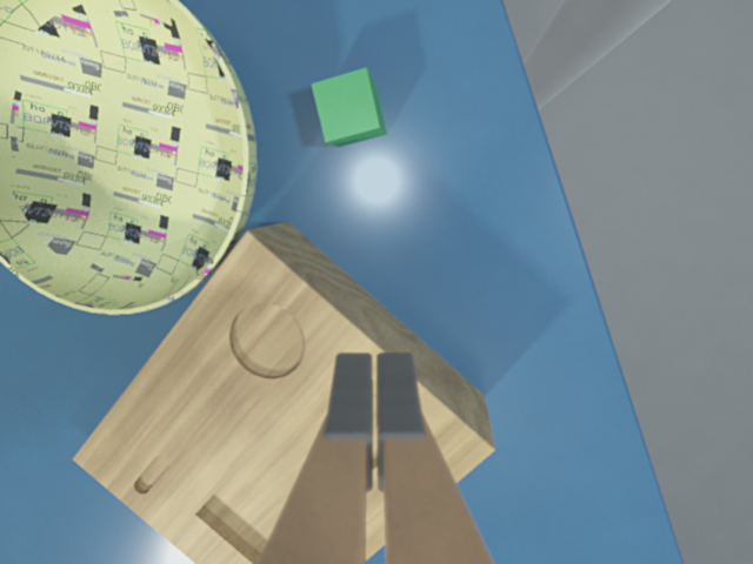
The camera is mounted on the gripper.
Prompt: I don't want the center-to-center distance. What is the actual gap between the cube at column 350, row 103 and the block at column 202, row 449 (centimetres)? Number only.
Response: 5.2

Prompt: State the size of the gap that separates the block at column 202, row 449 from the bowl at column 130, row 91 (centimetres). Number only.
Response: 0.4

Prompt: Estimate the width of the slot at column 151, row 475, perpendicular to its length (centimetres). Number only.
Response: 0.9

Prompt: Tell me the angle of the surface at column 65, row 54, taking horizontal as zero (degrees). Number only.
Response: 36

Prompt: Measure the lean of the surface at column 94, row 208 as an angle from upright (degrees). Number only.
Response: 90

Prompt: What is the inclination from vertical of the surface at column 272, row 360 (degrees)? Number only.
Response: 90

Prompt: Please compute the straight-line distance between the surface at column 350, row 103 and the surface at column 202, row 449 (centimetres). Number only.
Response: 19.4

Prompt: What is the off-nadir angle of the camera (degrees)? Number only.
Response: 15

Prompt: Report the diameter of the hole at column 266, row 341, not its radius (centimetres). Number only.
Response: 3.9

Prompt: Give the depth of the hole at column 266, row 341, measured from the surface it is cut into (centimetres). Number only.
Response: 0.3

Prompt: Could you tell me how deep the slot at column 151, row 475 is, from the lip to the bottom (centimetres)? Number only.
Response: 0.3

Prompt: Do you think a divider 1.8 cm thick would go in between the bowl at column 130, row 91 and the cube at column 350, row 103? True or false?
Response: true

